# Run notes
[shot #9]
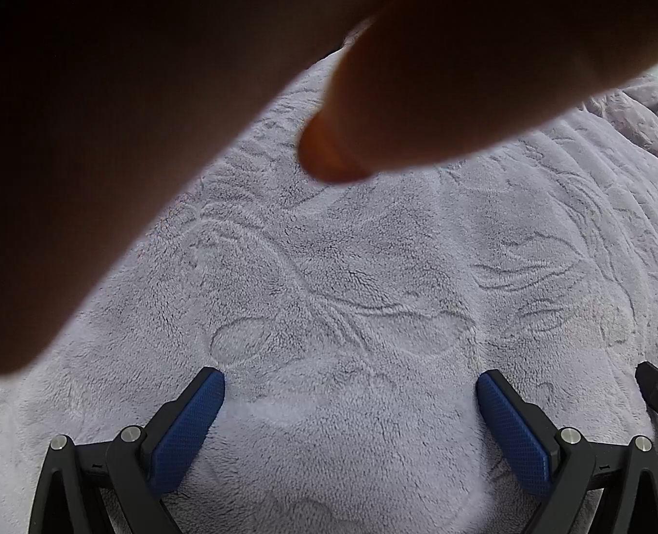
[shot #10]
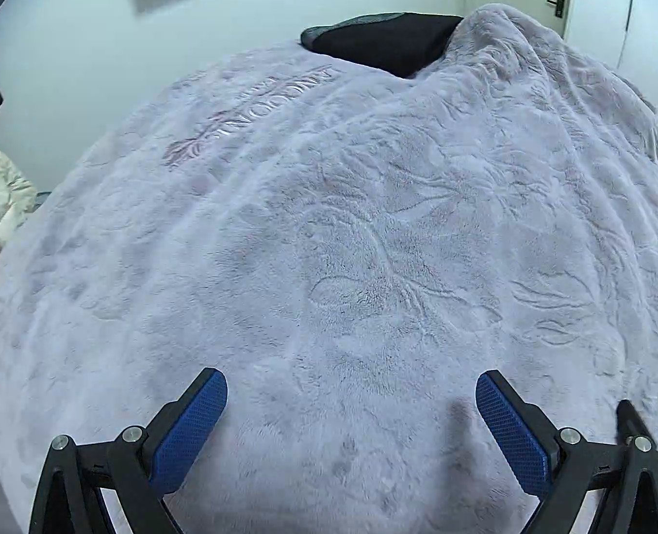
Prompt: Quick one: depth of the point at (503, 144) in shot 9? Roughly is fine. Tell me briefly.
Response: Around 6 in.

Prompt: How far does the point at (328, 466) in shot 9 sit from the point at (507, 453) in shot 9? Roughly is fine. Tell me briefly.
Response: Straight line: 2 in.

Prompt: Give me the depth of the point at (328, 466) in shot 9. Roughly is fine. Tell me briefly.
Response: It's roughly 3 in from the lens.

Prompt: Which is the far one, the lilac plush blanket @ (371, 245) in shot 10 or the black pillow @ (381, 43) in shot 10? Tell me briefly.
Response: The farther one is the black pillow.

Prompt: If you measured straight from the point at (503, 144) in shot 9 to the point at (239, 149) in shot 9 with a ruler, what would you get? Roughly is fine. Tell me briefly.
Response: It comes to 6 in.

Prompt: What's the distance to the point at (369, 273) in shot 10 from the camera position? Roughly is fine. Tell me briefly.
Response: It's 6 in away.

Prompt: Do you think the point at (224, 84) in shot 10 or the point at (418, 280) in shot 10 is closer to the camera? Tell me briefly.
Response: the point at (418, 280) in shot 10

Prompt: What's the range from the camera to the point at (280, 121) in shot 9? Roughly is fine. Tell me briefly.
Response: 6 in, roughly.

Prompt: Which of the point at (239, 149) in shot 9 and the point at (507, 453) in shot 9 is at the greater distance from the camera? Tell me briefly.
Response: That would be the point at (239, 149) in shot 9.

